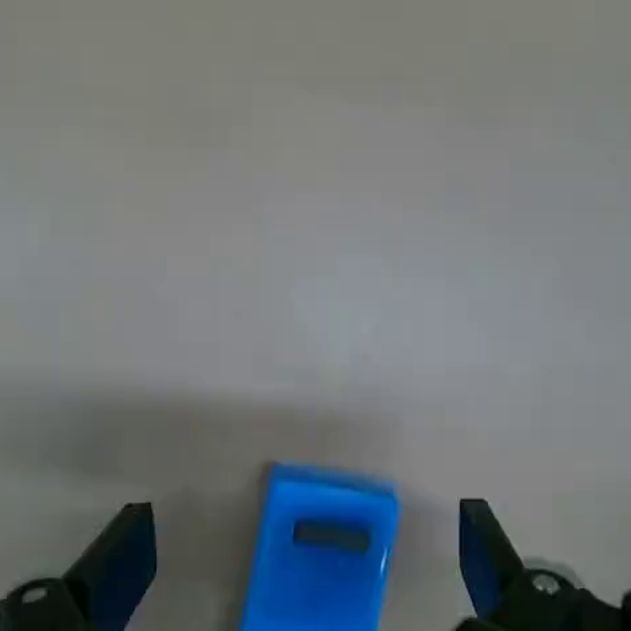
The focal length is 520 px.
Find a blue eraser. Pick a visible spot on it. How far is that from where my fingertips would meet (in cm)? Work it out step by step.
Where the fingertips would meet: pixel (311, 504), depth ≈ 15.6 cm
Blue eraser: pixel (328, 534), depth ≈ 19.2 cm
Forward = object depth - fingertip depth = 19.2 - 15.6 = 3.6 cm
Right of the fingertips ≈ 0.4 cm
Down from the fingertips ≈ 2.4 cm
Straight-line distance = sqrt(forward^2 + right^2 + down^2) = sqrt(3.6^2 + 0.4^2 + 2.4^2) = 4.3 cm
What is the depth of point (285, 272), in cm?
23.8
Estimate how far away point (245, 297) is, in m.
0.235
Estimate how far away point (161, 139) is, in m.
0.239
